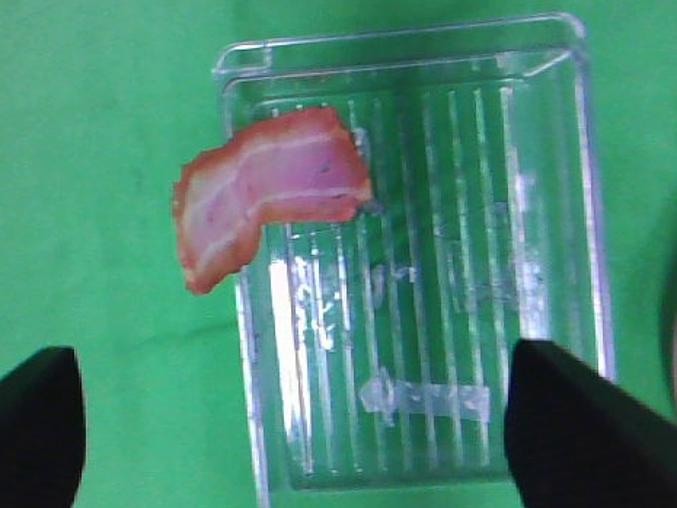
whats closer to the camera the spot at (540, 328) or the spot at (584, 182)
That would be the spot at (584, 182).
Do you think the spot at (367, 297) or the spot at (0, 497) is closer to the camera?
Pretty sure it's the spot at (0, 497).
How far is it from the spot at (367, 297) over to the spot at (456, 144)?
approx 0.076 meters
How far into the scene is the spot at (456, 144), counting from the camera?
I'd say 0.307 meters.
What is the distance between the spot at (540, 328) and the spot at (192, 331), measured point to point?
Best guess: 0.150 meters.
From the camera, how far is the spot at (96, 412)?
0.319 meters, roughly.
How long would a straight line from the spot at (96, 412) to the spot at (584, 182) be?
Estimated: 0.224 meters.
